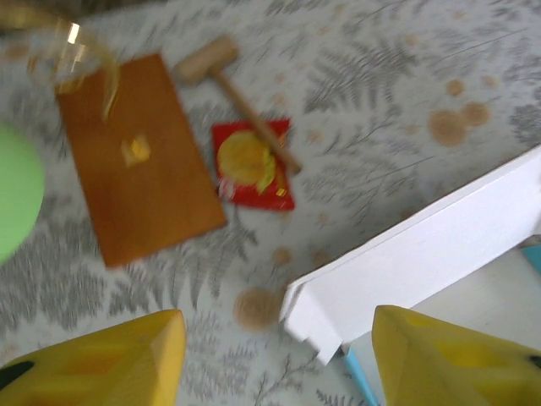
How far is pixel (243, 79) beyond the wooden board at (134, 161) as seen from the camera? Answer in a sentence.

The distance from the camera to pixel (243, 79) exceeds that to the wooden board at (134, 161) by 5.0 cm.

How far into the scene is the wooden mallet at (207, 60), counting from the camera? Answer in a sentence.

The picture puts the wooden mallet at (207, 60) at a depth of 35.7 cm.

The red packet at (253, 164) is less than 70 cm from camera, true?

yes

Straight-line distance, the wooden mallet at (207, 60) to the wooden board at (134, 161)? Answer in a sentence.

The straight-line distance between the wooden mallet at (207, 60) and the wooden board at (134, 161) is 13.4 cm.

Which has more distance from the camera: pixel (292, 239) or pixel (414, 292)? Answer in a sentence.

Of pixel (414, 292) and pixel (292, 239), the one farther from the camera is pixel (292, 239).

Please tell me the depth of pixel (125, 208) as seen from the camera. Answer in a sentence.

From where the picture was taken, pixel (125, 208) is about 31.7 cm away.

